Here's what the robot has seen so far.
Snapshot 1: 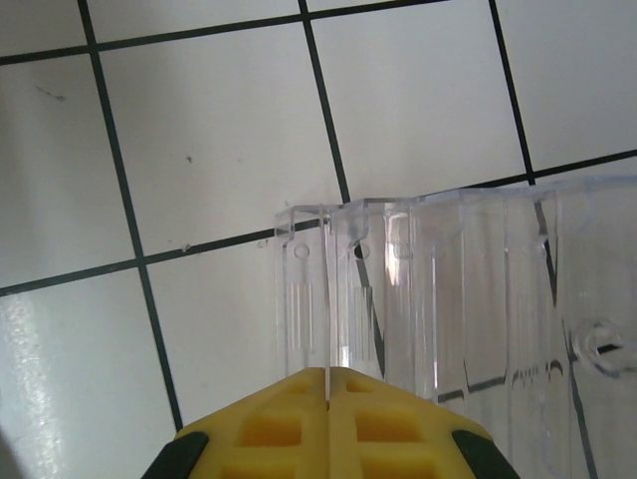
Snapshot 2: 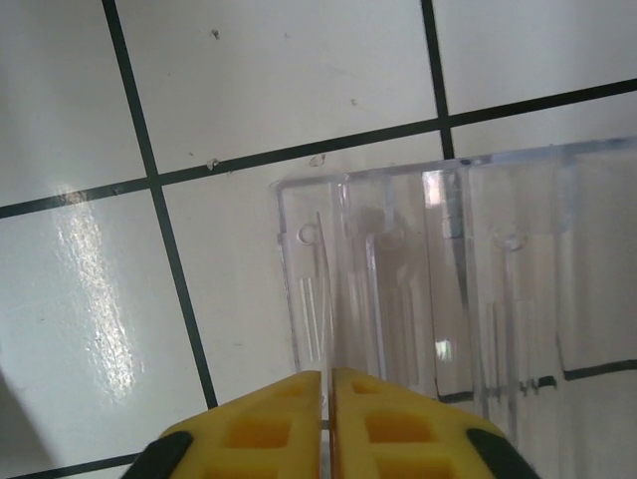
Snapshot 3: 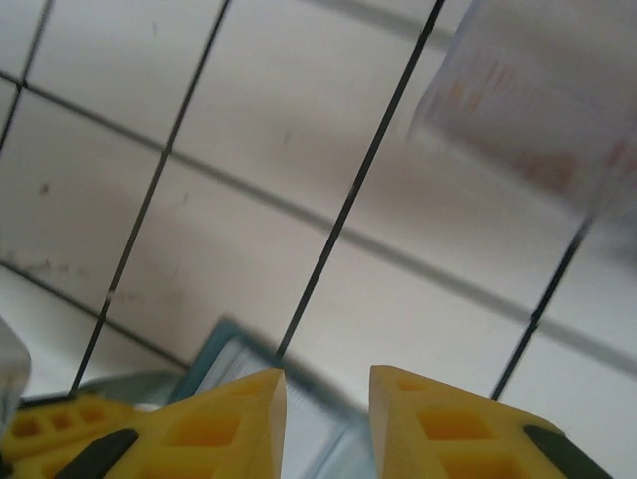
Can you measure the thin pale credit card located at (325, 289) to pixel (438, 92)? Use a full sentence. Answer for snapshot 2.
The thin pale credit card located at (325, 289) and pixel (438, 92) sit about 3.0 inches from each other.
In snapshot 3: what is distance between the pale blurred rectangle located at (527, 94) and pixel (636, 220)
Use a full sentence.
The pale blurred rectangle located at (527, 94) and pixel (636, 220) sit about 2.8 inches from each other.
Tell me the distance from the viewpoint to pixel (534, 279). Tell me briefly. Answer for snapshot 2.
The camera sees pixel (534, 279) at a depth of 5.5 inches.
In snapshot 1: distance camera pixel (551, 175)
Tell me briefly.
The photo places pixel (551, 175) at a depth of 8.2 inches.
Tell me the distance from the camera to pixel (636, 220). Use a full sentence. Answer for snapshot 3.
From where the picture was taken, pixel (636, 220) is about 6.6 inches away.
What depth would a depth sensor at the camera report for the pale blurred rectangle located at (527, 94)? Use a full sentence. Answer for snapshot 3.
The distance between the lens and the pale blurred rectangle located at (527, 94) is 6.9 inches.
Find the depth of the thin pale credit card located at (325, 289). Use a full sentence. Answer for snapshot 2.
The thin pale credit card located at (325, 289) is at a depth of 5.5 inches.
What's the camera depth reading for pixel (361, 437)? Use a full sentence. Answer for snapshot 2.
From where the picture was taken, pixel (361, 437) is about 2.4 inches away.
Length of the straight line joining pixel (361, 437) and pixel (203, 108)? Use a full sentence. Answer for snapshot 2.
A straight line from pixel (361, 437) to pixel (203, 108) would be 4.4 inches long.
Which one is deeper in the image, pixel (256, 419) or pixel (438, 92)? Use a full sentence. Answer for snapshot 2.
Of pixel (438, 92) and pixel (256, 419), the more remote from the camera is pixel (438, 92).
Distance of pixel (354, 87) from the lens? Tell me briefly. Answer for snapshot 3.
Pixel (354, 87) is at a depth of 7.4 inches.
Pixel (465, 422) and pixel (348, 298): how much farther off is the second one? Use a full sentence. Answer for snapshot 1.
Compared with pixel (465, 422), pixel (348, 298) is farther from the lens by 5.0 inches.
